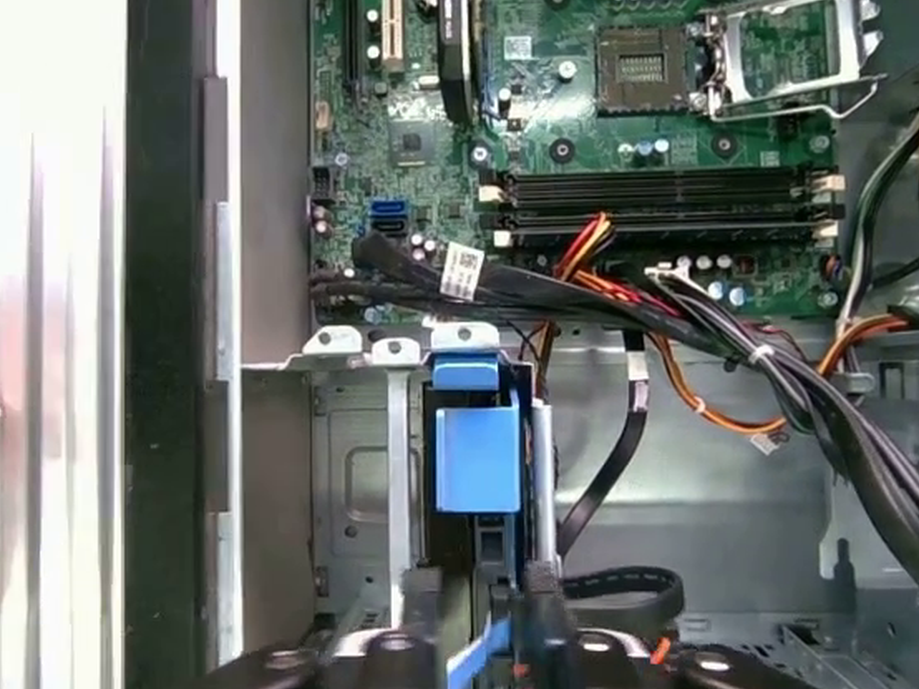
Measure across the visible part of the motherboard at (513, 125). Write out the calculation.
Actual size ≈ 24.3 cm
Opposite edges: (312, 125), (833, 125)
Size in pixels = 833 − 312 = 521 px
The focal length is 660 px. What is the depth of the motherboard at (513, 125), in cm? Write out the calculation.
Distance = focal length × actual size ÷ size in pixels = 660 × 24.3 ÷ 521 = 30.8 cm
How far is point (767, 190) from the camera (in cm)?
29.6
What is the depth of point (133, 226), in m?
0.16
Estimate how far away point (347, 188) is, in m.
0.31
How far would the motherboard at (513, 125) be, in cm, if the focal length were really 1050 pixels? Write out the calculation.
Distance = focal length × actual size ÷ size in pixels = 1050 × 24.3 ÷ 521 = 49.0 cm
